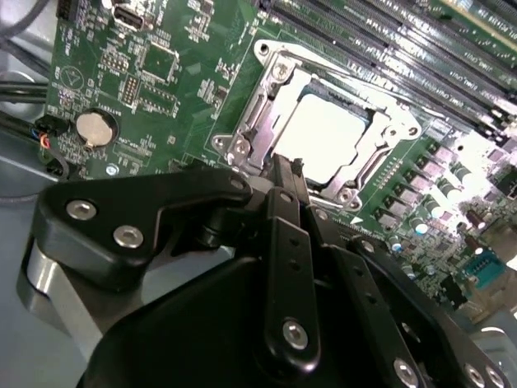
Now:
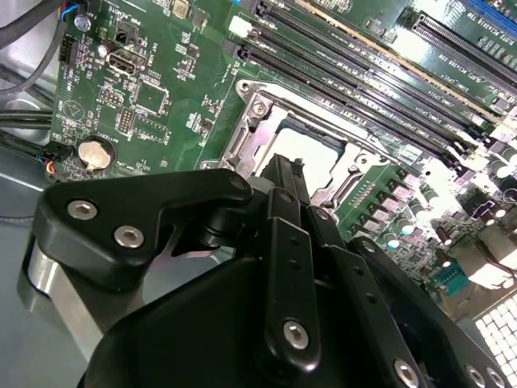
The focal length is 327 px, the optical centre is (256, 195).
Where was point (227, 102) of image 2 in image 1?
[244, 67]
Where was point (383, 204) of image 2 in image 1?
[411, 183]
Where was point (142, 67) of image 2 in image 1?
[150, 26]
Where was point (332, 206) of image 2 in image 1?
[356, 186]
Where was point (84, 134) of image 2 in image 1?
[83, 106]
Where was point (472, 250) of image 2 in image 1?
[506, 236]
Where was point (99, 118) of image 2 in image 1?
[100, 87]
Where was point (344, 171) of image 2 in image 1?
[371, 145]
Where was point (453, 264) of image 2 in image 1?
[484, 252]
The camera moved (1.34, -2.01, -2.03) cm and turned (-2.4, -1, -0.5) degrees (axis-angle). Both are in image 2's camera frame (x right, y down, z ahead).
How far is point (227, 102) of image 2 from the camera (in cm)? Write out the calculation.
In image 1: (244, 67)
Lens distortion: small
With the camera's turn undone = (244, 67) rotated by (2.4, 1, 0.5) degrees = (251, 51)
Parallax in y = 51 − 102 = -51 px
Pixels from centre = 51 − 195 = -144 px
Depth = (focal length × move down − pixels from centre × move ahead) / parallax = (327 × (-2.01) − (-144) × (-2.03)) / (-51) = (-657.27 − 292.32) / (-51) = -949.59 / (-51) = 18.6 cm
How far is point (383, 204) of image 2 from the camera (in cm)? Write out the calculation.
In image 1: (411, 183)
Lens distortion: small
With the camera's turn undone = (411, 183) rotated by (2.4, 1, 0.5) degrees = (419, 170)
Parallax in x = 419 − 383 = 36 px
Pixels from centre = 419 − 256 = 163 px
Depth = (focal length × move right − pixels from centre × move ahead) / parallax = (327 × 1.34 − 163 × (-2.03)) / 36 = (438.18 − (-330.89)) / 36 = 769.07 / 36 = 21.4 cm
